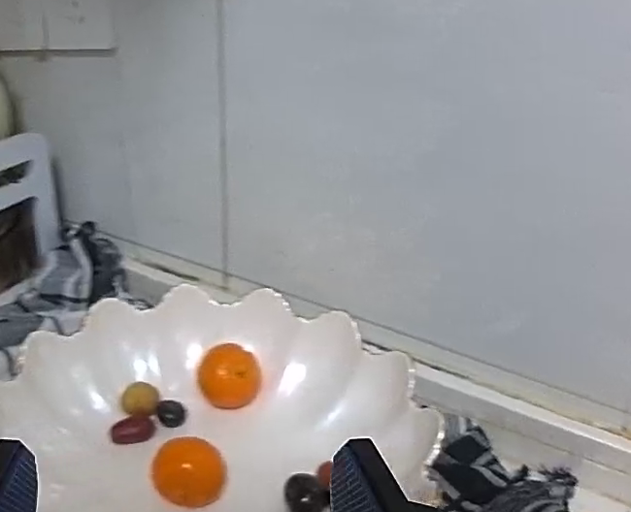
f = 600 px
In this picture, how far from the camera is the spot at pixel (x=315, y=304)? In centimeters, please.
The depth is 46.6 cm.
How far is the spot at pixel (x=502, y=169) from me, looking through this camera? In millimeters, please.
I'd estimate 355 mm.
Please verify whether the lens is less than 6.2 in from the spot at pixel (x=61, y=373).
nope
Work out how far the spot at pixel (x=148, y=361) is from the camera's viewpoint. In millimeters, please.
Maybe 425 mm.
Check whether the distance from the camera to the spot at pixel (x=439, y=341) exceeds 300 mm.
yep
